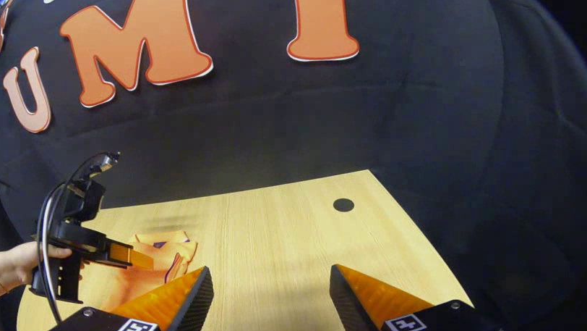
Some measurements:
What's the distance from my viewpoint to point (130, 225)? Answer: 53.3 cm.
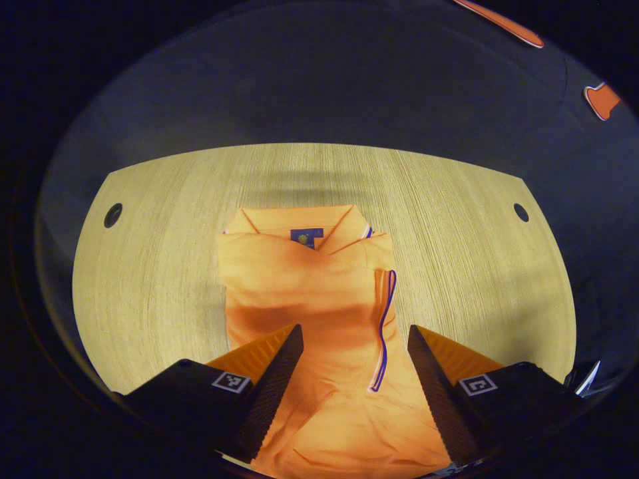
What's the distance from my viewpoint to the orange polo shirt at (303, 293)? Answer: 22.7 cm.
